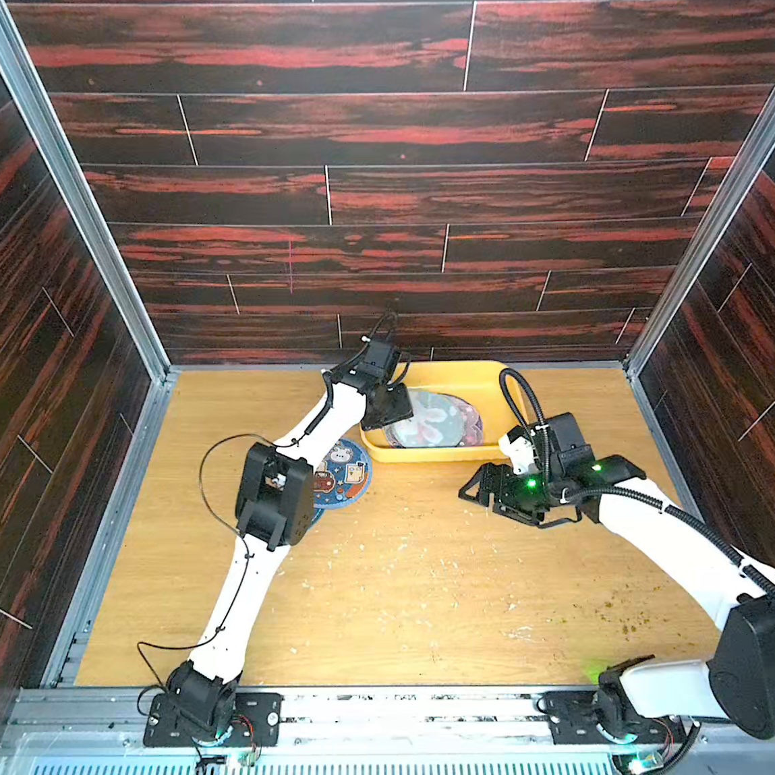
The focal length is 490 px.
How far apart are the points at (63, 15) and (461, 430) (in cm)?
94.7
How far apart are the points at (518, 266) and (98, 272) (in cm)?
85.5
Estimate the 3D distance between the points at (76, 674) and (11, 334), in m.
0.545
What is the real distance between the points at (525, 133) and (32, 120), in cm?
79.8
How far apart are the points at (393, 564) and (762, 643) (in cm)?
58.0
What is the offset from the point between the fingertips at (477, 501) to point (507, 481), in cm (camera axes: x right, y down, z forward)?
2.6, -4.7, -9.2
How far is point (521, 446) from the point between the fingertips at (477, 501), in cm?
12.5
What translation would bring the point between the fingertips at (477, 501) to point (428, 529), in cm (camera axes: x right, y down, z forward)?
-7.2, 7.3, 10.6
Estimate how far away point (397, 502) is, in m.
0.993
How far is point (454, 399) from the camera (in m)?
1.148
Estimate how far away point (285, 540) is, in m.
0.660
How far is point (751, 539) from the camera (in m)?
0.891
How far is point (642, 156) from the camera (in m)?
0.858
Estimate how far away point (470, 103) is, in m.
0.785
